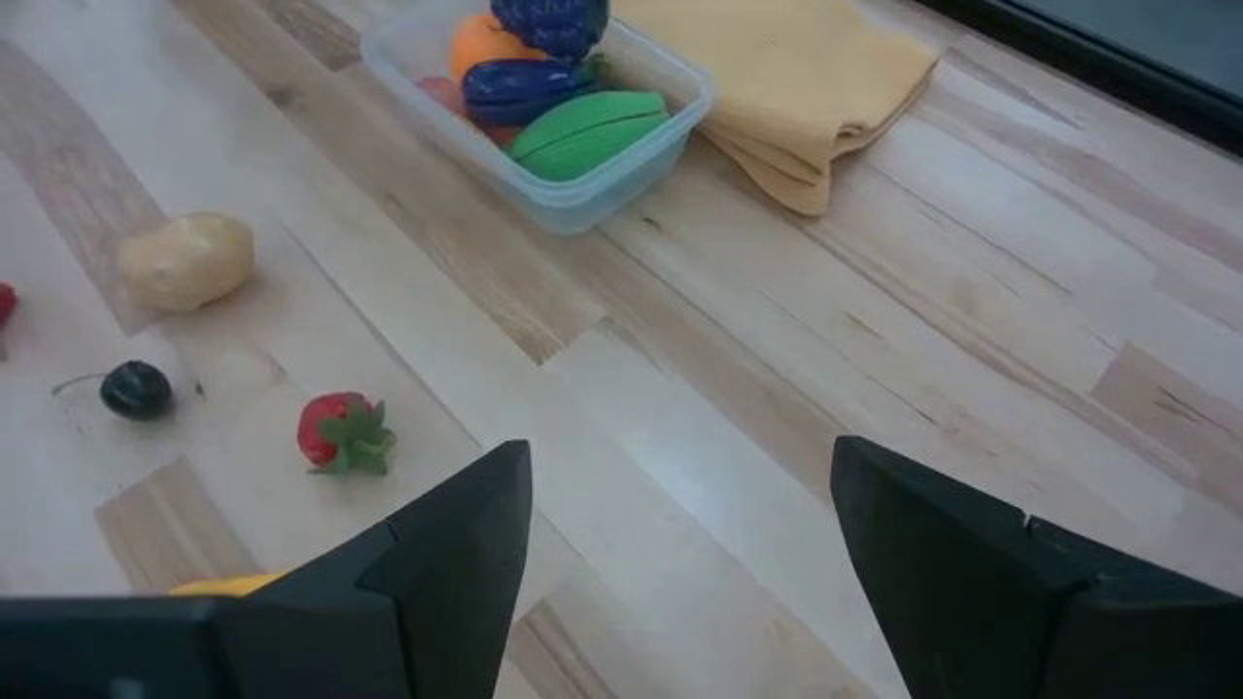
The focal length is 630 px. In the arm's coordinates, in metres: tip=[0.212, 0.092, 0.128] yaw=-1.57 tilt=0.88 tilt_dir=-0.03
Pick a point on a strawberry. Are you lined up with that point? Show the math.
Strawberry: at (346, 439)
Spot straight below the gripper: (634, 600)
Error right in the image ~ -0.115 m
Error up in the image ~ 0.056 m
Image right, in the arm's axes = (cos(yaw), sin(yaw)) = (cos(-1.57), sin(-1.57)) = (0.001, -1.000)
Image up, in the arm's axes = (-sin(yaw), cos(yaw)) = (1.000, 0.001)
Move = error right * image right + error up * image up = -0.115 * (0.001, -1.000) + 0.056 * (1.000, 0.001) = (0.056, 0.115) m
Target = tip + move = (0.212, 0.092) + (0.056, 0.115) = (0.268, 0.207) m
Distance to move = sqrt(0.056**2 + 0.115**2) = 0.128 m
Lined up (within 0.02 m)? 0.128 >= 0.02, so no
